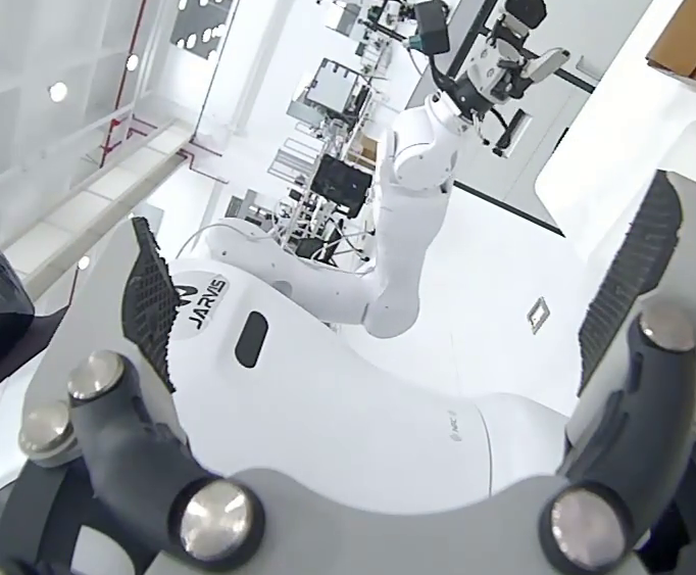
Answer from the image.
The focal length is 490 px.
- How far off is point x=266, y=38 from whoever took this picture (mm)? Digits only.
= 5492
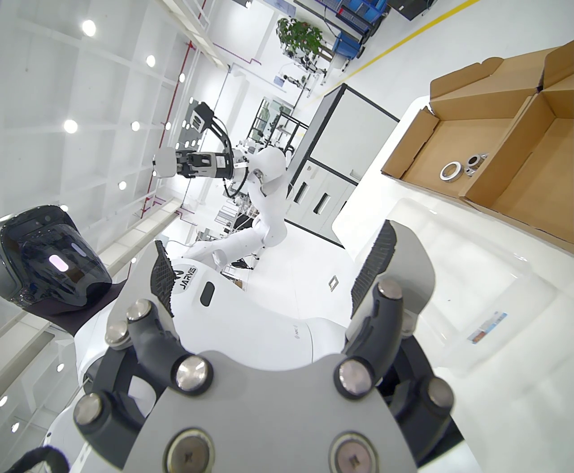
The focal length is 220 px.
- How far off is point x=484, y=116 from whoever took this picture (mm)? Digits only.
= 451
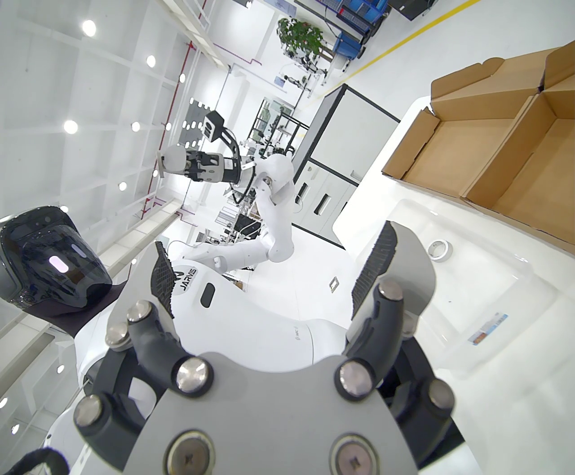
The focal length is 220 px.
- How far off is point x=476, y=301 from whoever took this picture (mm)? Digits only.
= 344
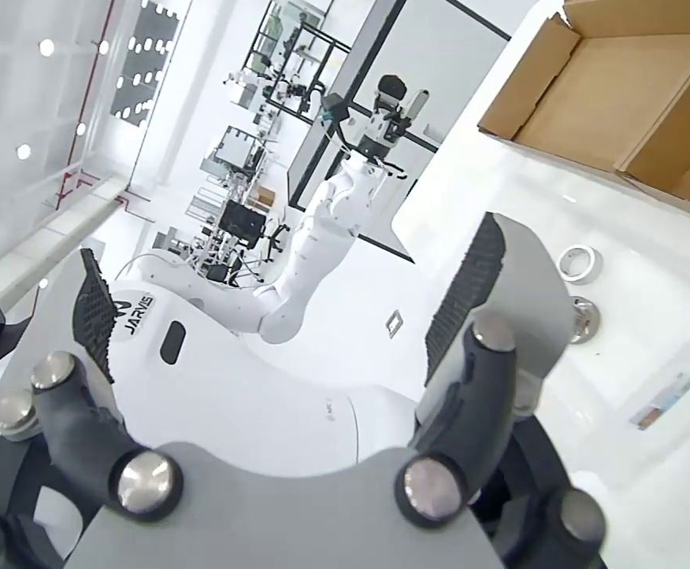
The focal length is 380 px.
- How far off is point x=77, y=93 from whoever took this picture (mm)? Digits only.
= 4411
